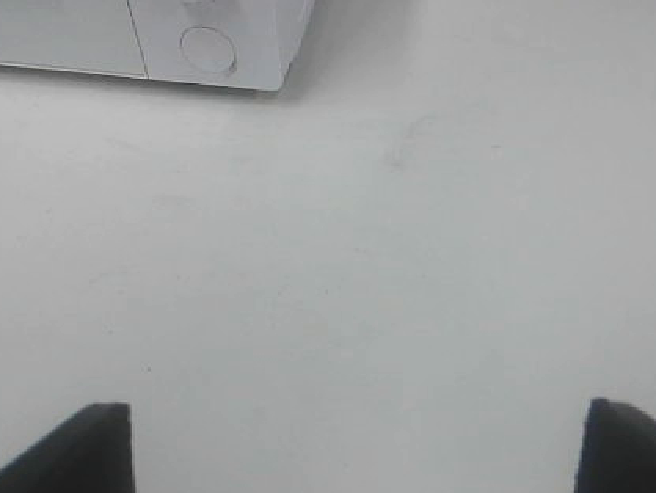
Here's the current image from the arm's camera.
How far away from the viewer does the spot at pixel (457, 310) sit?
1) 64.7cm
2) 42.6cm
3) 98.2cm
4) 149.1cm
2

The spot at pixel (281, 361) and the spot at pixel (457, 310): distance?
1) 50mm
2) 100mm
2

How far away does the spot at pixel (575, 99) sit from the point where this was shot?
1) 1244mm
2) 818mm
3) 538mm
3

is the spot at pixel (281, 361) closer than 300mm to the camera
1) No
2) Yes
1

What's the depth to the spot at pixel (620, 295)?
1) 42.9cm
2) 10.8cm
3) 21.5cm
1

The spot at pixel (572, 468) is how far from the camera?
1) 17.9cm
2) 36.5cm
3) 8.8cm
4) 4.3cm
2

